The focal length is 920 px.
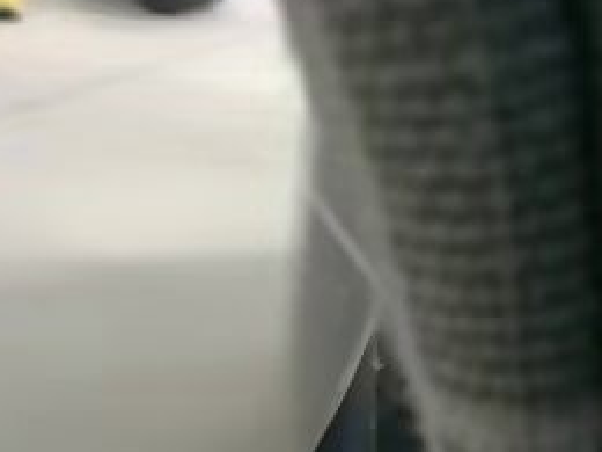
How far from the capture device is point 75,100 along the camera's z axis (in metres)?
0.399

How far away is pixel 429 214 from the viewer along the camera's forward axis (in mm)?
52

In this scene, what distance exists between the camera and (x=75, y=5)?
1.863 ft

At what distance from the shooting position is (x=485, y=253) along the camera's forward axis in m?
0.051

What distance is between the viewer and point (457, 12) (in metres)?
0.047

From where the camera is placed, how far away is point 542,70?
0.048 metres

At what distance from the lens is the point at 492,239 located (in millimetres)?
51

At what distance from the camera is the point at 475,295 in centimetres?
5.2

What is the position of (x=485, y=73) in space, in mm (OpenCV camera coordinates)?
(10, -8, 49)

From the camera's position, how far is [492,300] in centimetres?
5.1
